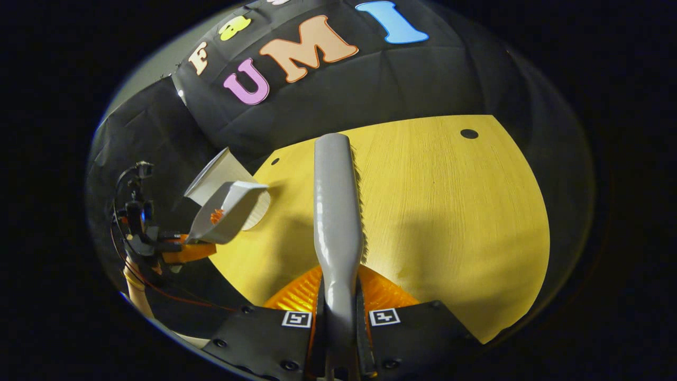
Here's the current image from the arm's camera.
| camera proximity the spot at pixel (380, 120) vs the spot at pixel (410, 255) | The spot at pixel (410, 255). |
| camera proximity the spot at pixel (326, 224) vs the spot at pixel (392, 275) | The spot at pixel (326, 224). |
| camera proximity the spot at pixel (464, 206) vs the spot at pixel (417, 148) | The spot at pixel (464, 206). |
| the spot at pixel (431, 136) range from camera | 40.1 cm. |
